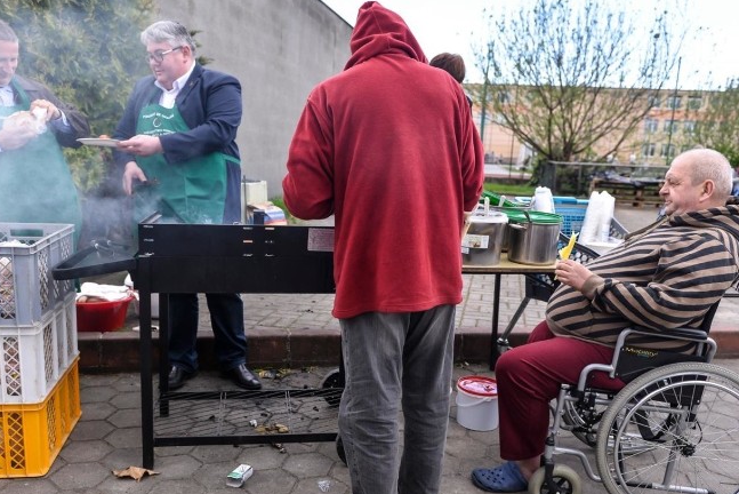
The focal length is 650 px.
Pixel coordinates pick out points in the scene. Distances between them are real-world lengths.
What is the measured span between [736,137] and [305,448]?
27.2 meters

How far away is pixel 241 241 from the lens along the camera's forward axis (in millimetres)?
2734

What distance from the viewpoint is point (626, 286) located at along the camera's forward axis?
99.4 inches

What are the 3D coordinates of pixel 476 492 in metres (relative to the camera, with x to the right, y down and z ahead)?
(0.47, 1.08, 2.85)

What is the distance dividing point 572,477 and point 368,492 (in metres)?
0.89

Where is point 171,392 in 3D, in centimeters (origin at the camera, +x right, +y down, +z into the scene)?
(-111, 82, 359)

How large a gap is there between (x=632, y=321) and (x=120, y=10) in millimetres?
4552

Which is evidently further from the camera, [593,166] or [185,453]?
[593,166]

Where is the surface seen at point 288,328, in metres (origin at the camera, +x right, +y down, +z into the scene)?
(-0.60, 0.60, 4.73)

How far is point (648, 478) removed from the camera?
3.07 meters

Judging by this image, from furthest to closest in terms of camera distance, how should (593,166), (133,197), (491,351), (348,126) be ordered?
(593,166), (491,351), (133,197), (348,126)

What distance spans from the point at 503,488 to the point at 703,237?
1.33 m

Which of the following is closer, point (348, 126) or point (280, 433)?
point (348, 126)

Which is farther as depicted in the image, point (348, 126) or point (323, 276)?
point (323, 276)

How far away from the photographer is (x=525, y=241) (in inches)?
129

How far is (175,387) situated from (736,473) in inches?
116

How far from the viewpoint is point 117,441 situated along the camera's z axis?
3.13m

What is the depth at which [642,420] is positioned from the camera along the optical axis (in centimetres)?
286

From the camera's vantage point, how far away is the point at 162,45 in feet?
11.0

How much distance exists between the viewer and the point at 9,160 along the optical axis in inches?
137

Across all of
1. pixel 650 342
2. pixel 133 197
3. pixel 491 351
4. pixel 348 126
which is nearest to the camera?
pixel 348 126

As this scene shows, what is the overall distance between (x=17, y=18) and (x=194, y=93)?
7.25 feet

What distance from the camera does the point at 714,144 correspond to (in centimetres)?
2447
